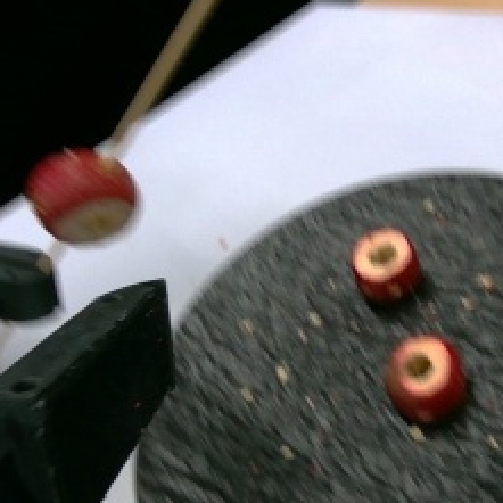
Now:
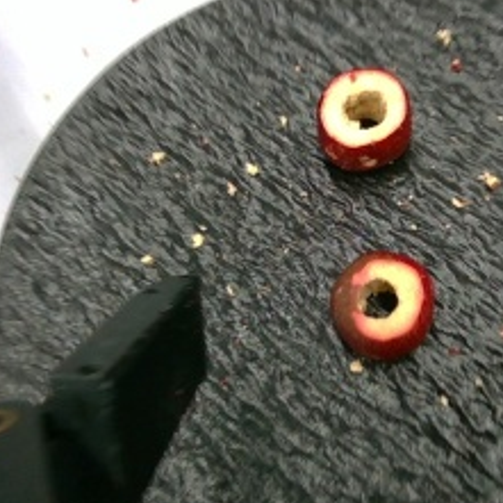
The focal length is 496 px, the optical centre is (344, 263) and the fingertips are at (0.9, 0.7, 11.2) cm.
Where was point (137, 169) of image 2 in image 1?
[234, 337]
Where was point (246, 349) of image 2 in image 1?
[330, 442]
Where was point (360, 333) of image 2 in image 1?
[409, 393]
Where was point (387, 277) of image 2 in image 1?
[419, 348]
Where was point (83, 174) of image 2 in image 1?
[198, 348]
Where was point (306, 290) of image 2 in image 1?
[368, 390]
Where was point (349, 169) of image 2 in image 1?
[385, 304]
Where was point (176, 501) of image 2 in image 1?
out of view
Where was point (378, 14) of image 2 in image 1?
[381, 204]
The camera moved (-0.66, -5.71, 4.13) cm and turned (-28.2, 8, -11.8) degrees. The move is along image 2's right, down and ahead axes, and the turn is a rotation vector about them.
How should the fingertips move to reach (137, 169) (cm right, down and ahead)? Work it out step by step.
Same point in image 1: (234, 337)
Lens distortion: small
Without the rotation = (234, 337) rotated by (28.2, -8, 11.8) degrees = (161, 48)
Disparity in y = 48 − 169 = -121 px
Pixels from centre = 48 − 263 = -215 px
Depth = (focal length × move down − pixels from centre × move ahead) ÷ disparity = (496 × (-5.71) − (-215) × 4.13) ÷ (-121) = (-2832.16 − (-887.95)) ÷ (-121) = -1944.21 ÷ (-121) = 16.1 cm
Right of the camera = (x − centre x) × depth ÷ focal length = (137 − 344) × 16.1 ÷ 496 = -6.7 cm
Down from the camera = (y − centre y) × depth ÷ focal length = (169 − 263) × 16.1 ÷ 496 = -3.1 cm
Offset = (right, down, depth) − fingertips = (-6.7, -3.1, 16.1) − (0.9, 0.7, 11.2) = (-7.6, -3.8, 4.9) cm
Would closing now pinch that exact spot? no
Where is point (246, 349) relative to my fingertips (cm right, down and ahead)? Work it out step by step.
Same point in image 1: (330, 442)
Lens distortion: small
Without the rotation = (330, 442) rotated by (28.2, -8, 11.8) degrees = (251, 179)
Disparity in y = 179 − 349 = -170 px
Pixels from centre = 179 − 263 = -84 px
Depth = (focal length × move down − pixels from centre × move ahead) ÷ disparity = (496 × (-5.71) − (-84) × 4.13) ÷ (-170) = (-2832.16 − (-346.92)) ÷ (-170) = -2485.24 ÷ (-170) = 14.6 cm
Right of the camera = (x − centre x) × depth ÷ focal length = (246 − 344) × 14.6 ÷ 496 = -2.9 cm
Down from the camera = (y − centre y) × depth ÷ focal length = (349 − 263) × 14.6 ÷ 496 = 2.5 cm
Offset = (right, down, depth) − fingertips = (-2.9, 2.5, 14.6) − (0.9, 0.7, 11.2) = (-3.8, 1.8, 3.4) cm
Would closing now pinch that exact spot? no
